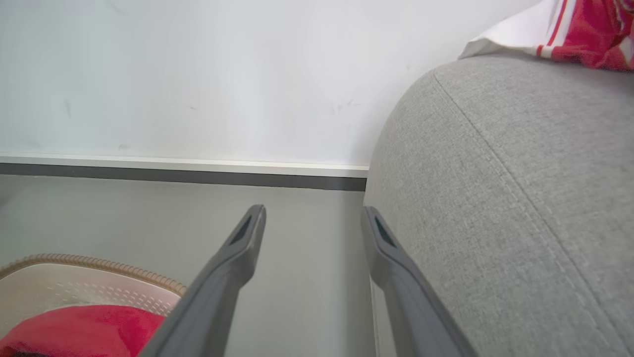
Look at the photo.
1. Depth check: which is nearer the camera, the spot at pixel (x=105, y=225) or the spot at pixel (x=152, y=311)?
Between the spot at pixel (x=105, y=225) and the spot at pixel (x=152, y=311), the one that comes first in depth is the spot at pixel (x=152, y=311).
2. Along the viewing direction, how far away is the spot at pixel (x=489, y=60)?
The camera depth at the spot at pixel (x=489, y=60) is 223 mm.
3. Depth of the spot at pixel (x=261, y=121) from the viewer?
The distance from the camera to the spot at pixel (x=261, y=121) is 474 mm.
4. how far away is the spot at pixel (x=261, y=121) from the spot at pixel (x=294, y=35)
The segment joining the spot at pixel (x=294, y=35) and the spot at pixel (x=261, y=121) has a length of 166 mm.
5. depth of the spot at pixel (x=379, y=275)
The spot at pixel (x=379, y=275) sits 82 mm from the camera.
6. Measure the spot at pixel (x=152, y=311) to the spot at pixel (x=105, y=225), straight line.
The actual distance between the spot at pixel (x=152, y=311) and the spot at pixel (x=105, y=225) is close to 316 mm.
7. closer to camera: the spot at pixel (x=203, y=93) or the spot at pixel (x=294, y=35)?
When the spot at pixel (x=203, y=93) and the spot at pixel (x=294, y=35) are compared by distance to the camera, the closer is the spot at pixel (x=294, y=35).
